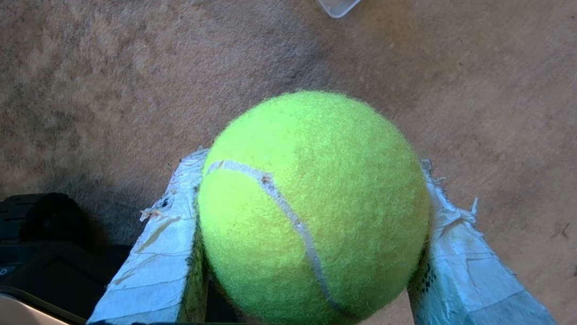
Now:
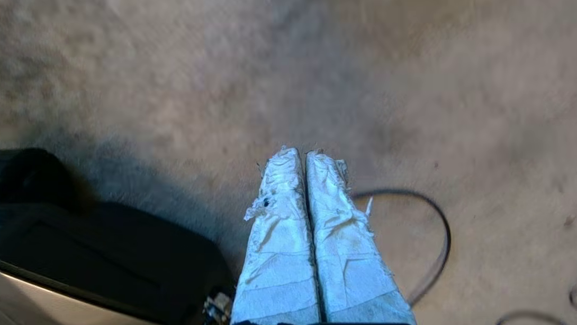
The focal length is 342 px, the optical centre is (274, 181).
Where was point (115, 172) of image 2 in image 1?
[130, 216]
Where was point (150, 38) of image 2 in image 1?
[170, 95]
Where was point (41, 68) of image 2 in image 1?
[71, 121]
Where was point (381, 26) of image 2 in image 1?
[377, 84]
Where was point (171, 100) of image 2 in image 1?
[185, 150]
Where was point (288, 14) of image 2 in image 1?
[293, 73]
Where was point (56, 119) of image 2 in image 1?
[80, 166]
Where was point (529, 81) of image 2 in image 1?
[519, 131]
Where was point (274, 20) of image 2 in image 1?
[281, 79]
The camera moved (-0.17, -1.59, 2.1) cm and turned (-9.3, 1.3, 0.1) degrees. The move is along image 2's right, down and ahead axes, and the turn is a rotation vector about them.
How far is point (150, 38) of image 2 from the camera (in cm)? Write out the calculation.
Match in image 1: (170, 95)
Lens distortion: small
With the camera's turn undone = (170, 95) rotated by (9.3, -1.3, -0.1) degrees = (155, 32)
Disparity in y = 32 - 38 = -6 px, too small to triangulate
Depth ~ 39.5 cm
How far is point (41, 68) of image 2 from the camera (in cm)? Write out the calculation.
Match in image 1: (71, 121)
Lens distortion: small
With the camera's turn undone = (71, 121) rotated by (9.3, -1.3, -0.1) degrees = (51, 61)
Disparity in x = 51 - 41 = 10 px
Pixels from centre = 51 - 274 = -223 px
Depth = (focal length * move right - pixels from centre * move ahead) / disparity = (342 * (-0.17) - (-223) * 2.1) / 10 = (-58.14 - (-468.3)) / 10 = 410.16 / 10 = 41.0 cm
